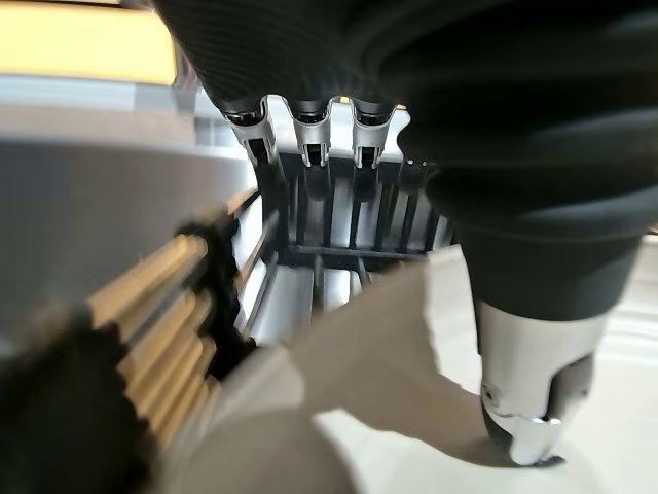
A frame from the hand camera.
Input: Judging by depth only, is the point at (230, 40) nearer to the viewer than the point at (228, 332)?
a: No b: Yes
Output: b
Input: Estimate the camera's range to the point at (80, 278).
a: 6 inches b: 10 inches
Output: a
Input: If you measured from the camera, would the point at (316, 61) or the point at (193, 439) be closer?
a: the point at (193, 439) b: the point at (316, 61)
Output: b
Input: Is the point at (340, 428) nearer the camera than the point at (488, 397), or is it the reverse?
a: the point at (340, 428) b: the point at (488, 397)
Output: b
Input: Distance between the point at (340, 428) and the point at (193, 439) please
a: 2 inches b: 3 inches
Output: a
Input: What is the Euclidean distance between the point at (80, 278) and the point at (316, 61)?
a: 6 inches b: 4 inches
Output: a
Input: Q: distance between the point at (488, 397) and the point at (230, 40)?
a: 2 inches b: 4 inches
Output: b
